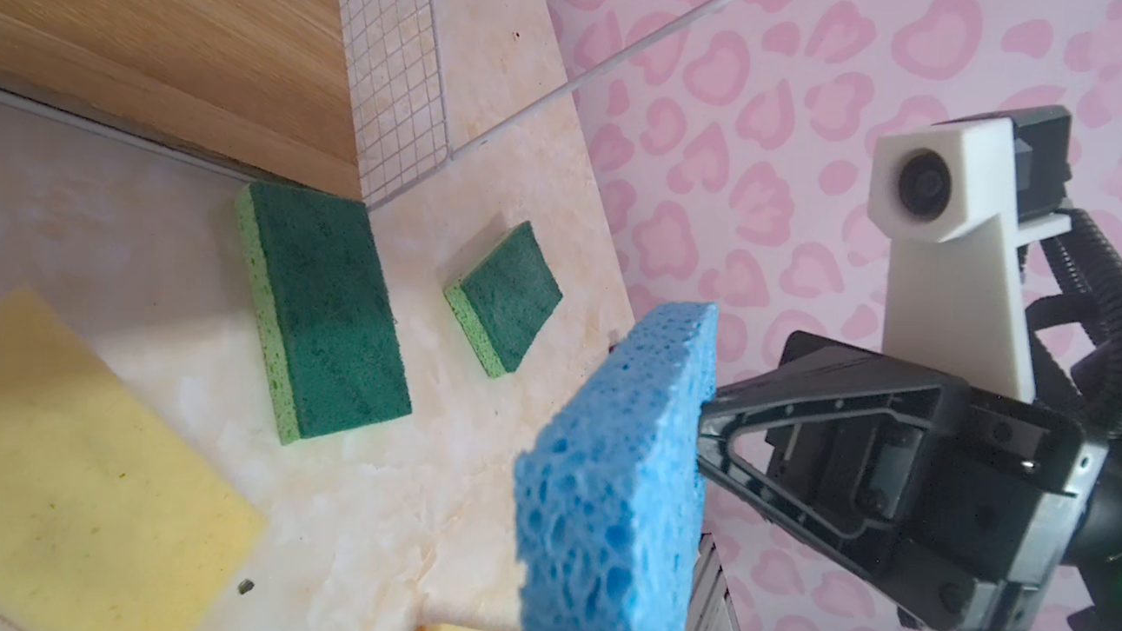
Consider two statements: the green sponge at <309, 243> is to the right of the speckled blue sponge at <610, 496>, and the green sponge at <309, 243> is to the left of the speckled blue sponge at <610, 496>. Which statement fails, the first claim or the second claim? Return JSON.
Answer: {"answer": "the first claim"}
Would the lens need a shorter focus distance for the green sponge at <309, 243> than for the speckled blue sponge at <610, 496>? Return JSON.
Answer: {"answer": "no"}
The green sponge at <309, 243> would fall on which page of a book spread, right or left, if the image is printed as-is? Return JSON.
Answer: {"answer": "left"}
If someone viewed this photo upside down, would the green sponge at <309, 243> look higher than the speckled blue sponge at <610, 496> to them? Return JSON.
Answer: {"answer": "no"}
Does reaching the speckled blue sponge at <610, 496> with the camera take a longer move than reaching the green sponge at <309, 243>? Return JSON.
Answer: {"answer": "no"}
